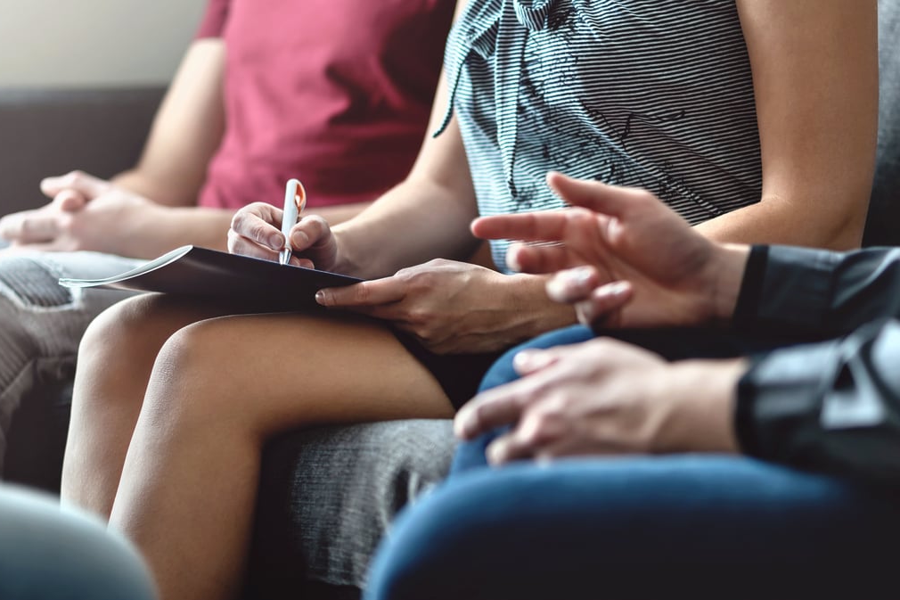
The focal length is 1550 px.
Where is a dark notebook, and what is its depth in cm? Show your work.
Location: (223, 278)
Edge pixels: (61, 280), (360, 280)
Span in pixels = 360 - 61 = 299 px
True span ≈ 24.2 cm
Depth = focal length * true span / span in pixels = 1550 * 24.2 / 299 = 125.5 cm
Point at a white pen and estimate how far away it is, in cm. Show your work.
Location: (290, 215)
Edge pixels: (282, 264), (296, 180)
Span in pixels = sqrt((296 - 282)^2 + (264 - 180)^2) = 85 px
True span ≈ 7.7 cm
Depth = focal length * true span / span in pixels = 1550 * 7.7 / 85 = 140.4 cm
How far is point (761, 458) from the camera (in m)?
0.95
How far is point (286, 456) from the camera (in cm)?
124.1
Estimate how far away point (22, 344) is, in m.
1.48
